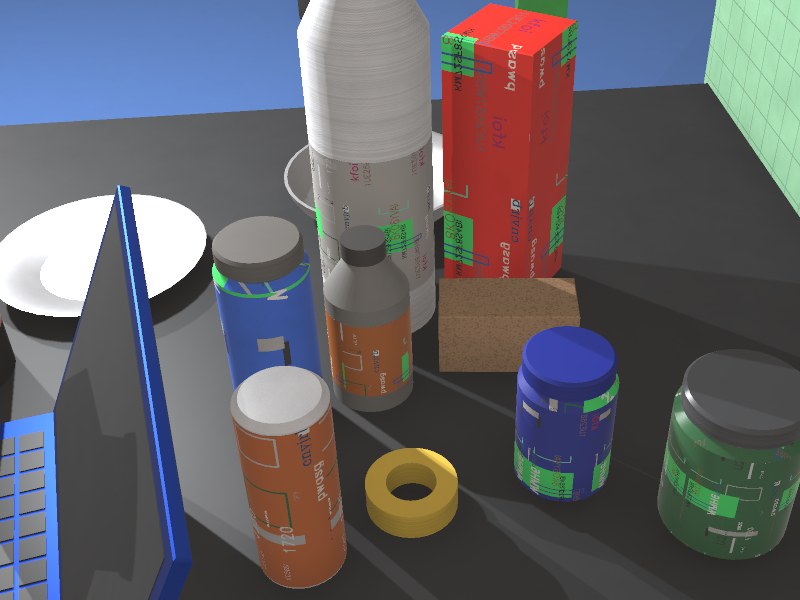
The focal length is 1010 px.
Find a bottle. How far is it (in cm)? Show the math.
Pixel: (368, 324)
Edges: (326, 322), (410, 314)
Size in the image = √((410 - 326)² + (322 - 314)²) = 84 px
Physical size ≈ 5.7 cm
Depth = focal length · physical size / size in the image = 1010 · 5.7 / 84 = 68.5 cm
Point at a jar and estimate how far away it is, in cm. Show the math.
Pixel: (732, 454)
Edges: (716, 557), (752, 350)
Size in the image = √((752 - 716)² + (557 - 350)²) = 210 px
Physical size ≈ 12.3 cm
Depth = focal length · physical size / size in the image = 1010 · 12.3 / 210 = 59.2 cm
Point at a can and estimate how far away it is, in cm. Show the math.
Pixel: (291, 474)
Edges: (245, 485), (337, 469)
Size in the image = √((337 - 245)² + (485 - 469)²) = 93 px
Physical size ≈ 5.1 cm
Depth = focal length · physical size / size in the image = 1010 · 5.1 / 93 = 55.4 cm
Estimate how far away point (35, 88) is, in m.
3.019
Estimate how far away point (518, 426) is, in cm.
62.8
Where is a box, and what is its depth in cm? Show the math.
Pixel: (506, 142)
Edges: (443, 140), (569, 140)
Size in the image = 569 - 443 = 126 px
Physical size ≈ 9.6 cm
Depth = focal length · physical size / size in the image = 1010 · 9.6 / 126 = 77.0 cm
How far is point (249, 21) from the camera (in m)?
3.372
